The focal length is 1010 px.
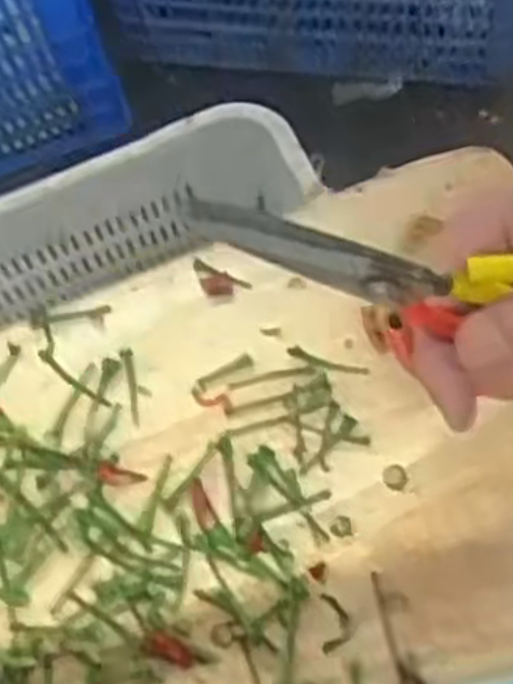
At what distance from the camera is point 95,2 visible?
1346 mm

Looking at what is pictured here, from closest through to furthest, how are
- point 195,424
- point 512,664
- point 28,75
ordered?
1. point 512,664
2. point 195,424
3. point 28,75

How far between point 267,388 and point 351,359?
0.04 metres

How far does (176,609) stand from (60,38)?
3.355ft

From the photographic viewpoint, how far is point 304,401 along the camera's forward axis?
43.3 cm

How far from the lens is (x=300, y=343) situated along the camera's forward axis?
44.4 cm

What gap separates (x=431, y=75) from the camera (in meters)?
1.35

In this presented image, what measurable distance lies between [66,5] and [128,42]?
180 millimetres

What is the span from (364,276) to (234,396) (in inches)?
5.00

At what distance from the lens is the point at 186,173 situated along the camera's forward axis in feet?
3.67

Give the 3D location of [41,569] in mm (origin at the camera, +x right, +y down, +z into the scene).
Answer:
(-84, 89, 419)

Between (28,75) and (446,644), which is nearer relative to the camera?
(446,644)

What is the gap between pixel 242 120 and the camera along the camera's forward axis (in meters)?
1.08

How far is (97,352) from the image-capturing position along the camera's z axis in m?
0.46

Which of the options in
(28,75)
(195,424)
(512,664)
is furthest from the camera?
(28,75)

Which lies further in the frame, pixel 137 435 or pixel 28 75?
pixel 28 75

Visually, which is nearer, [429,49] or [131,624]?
[131,624]

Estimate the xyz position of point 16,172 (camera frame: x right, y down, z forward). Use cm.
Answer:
(-34.6, -24.6, 146.1)

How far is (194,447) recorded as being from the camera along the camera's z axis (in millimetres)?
434

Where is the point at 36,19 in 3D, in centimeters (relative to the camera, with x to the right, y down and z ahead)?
(-26.8, -39.2, 121.1)

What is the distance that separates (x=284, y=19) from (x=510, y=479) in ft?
3.47

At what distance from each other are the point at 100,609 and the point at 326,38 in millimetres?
1089

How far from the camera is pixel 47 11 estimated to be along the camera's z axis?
4.004 feet
